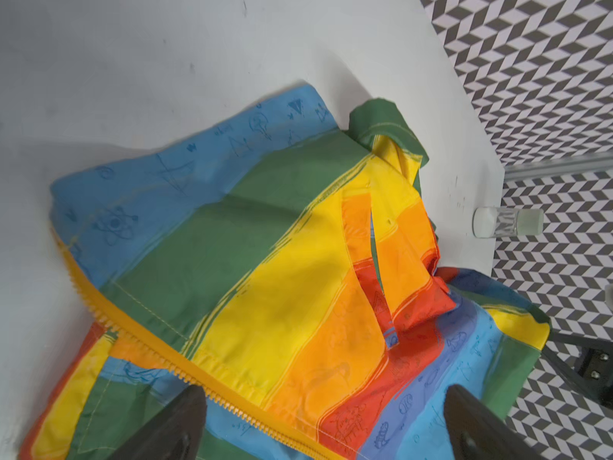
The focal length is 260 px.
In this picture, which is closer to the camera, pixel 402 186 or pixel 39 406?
pixel 39 406

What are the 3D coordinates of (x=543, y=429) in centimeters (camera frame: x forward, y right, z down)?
(54.0, 54.9, 43.2)

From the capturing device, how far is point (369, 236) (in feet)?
0.750

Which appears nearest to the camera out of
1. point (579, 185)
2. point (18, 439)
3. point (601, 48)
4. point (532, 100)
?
point (18, 439)

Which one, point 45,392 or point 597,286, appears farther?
point 597,286

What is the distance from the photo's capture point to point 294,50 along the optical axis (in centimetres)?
25.8

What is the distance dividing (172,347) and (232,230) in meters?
0.070

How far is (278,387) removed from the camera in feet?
0.510

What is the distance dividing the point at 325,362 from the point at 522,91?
2.084ft

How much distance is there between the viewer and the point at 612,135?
53.7 centimetres

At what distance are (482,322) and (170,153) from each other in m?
0.327

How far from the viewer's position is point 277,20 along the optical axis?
247 mm

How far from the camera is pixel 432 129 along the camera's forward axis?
43.8cm

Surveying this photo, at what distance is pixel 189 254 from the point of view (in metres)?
0.157

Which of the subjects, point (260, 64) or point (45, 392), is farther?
point (260, 64)

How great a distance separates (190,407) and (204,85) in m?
0.199

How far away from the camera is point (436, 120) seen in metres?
0.450

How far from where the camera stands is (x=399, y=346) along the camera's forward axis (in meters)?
0.237

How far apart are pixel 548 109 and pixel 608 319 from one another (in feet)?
1.449

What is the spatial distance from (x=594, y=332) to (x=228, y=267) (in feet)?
2.620

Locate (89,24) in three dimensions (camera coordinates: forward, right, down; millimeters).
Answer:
(162, -123, -108)

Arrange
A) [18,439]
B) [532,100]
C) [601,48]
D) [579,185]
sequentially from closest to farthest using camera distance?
1. [18,439]
2. [601,48]
3. [532,100]
4. [579,185]

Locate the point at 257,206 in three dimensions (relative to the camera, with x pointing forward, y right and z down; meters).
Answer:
(0.189, -0.034, -0.014)
